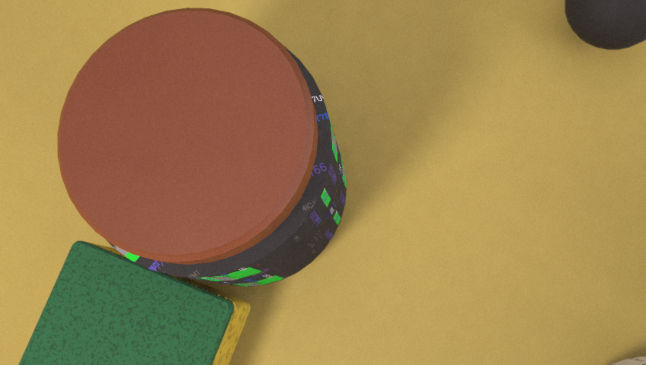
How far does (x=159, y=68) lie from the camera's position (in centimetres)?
20.4

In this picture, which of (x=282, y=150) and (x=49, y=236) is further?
(x=49, y=236)

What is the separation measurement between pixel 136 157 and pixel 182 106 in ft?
0.070

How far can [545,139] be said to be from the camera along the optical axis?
29.4 cm

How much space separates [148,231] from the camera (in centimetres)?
19.4

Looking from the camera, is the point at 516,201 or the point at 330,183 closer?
the point at 330,183

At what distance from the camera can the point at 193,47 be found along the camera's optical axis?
0.204m

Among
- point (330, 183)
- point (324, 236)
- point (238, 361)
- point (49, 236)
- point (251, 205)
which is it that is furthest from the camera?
point (49, 236)

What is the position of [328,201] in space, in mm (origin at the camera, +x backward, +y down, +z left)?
(-236, 7, -2)

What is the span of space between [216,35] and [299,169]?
5.2 centimetres

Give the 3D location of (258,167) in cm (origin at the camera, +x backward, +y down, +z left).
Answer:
(-19.4, -0.4, 1.9)

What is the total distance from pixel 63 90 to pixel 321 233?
0.161 m

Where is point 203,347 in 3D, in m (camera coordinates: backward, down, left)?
(-0.253, 0.065, 0.047)

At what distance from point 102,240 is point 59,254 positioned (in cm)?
2.2

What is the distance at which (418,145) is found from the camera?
0.981ft

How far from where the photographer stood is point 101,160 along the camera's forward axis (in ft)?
0.655

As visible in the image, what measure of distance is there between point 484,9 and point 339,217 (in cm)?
12.4

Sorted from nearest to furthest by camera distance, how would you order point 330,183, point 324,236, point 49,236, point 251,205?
point 251,205 < point 330,183 < point 324,236 < point 49,236

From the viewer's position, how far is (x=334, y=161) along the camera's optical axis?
23.1 cm

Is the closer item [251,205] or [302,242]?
[251,205]

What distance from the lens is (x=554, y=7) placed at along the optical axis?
30.6 cm

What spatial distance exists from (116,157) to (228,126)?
0.120 ft

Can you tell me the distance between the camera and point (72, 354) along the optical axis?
0.258 meters
